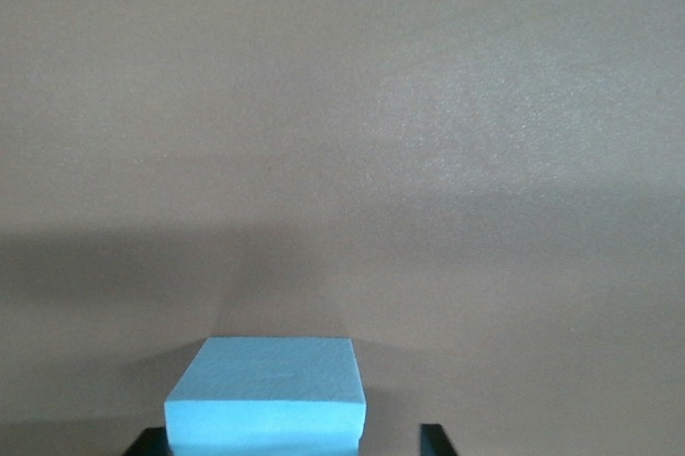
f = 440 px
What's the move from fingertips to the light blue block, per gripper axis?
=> Left 1 centimetre; up 2 centimetres; back 3 centimetres
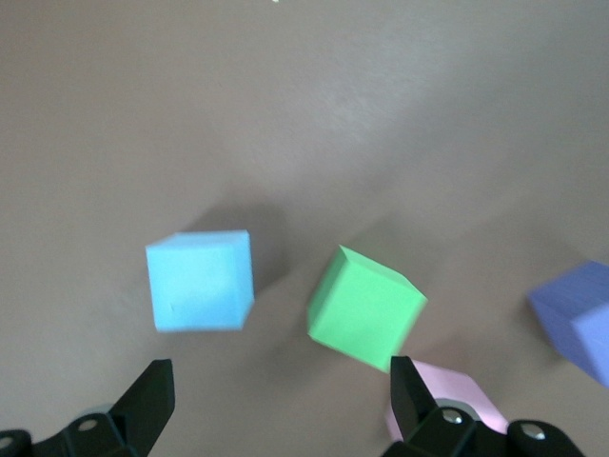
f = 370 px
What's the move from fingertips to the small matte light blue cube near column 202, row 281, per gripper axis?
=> Left 6 centimetres; up 1 centimetre; forward 9 centimetres
